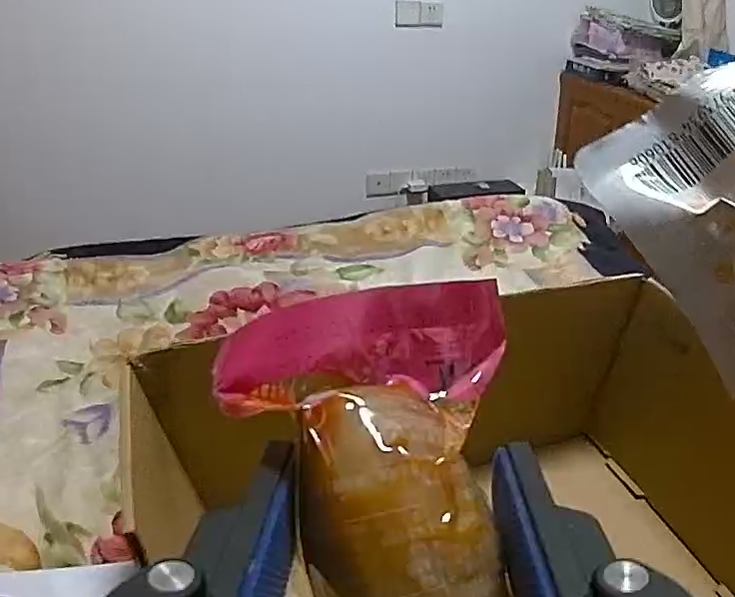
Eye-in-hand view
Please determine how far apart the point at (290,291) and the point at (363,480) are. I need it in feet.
roughly 3.3 ft
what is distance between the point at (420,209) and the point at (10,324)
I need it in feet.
I get 2.9 ft.
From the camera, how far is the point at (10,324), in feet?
Close to 3.1 ft.
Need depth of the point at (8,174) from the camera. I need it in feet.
Approximately 5.5 ft.
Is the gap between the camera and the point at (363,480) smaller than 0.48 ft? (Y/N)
Y
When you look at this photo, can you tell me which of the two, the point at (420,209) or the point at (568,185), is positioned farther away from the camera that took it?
The point at (568,185) sits farther back.
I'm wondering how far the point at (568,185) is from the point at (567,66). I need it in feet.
approx 1.6 ft
